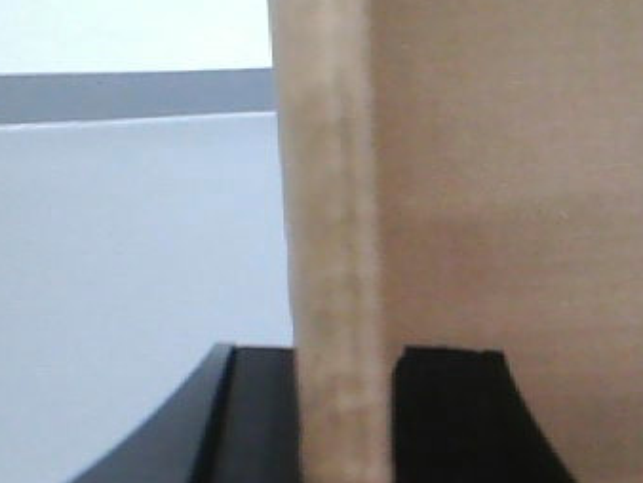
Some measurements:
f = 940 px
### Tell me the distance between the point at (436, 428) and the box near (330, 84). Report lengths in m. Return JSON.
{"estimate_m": 0.039}

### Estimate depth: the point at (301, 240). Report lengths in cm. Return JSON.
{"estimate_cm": 7.8}

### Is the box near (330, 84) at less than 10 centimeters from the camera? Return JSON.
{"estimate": true}

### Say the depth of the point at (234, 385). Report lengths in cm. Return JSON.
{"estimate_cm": 10.7}

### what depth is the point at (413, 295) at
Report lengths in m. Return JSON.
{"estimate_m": 0.297}

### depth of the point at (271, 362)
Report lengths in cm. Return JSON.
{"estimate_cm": 11.2}

